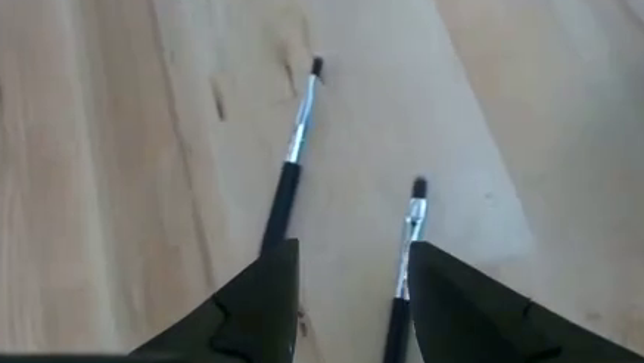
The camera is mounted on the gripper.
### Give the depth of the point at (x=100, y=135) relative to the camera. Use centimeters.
around 17.0 centimeters

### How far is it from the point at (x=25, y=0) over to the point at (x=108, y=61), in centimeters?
around 5.2 centimeters

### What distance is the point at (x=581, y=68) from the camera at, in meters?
around 0.150 meters

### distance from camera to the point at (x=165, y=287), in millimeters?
around 152 millimeters

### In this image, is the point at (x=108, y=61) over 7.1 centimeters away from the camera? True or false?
true

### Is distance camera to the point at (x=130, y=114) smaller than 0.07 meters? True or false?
false

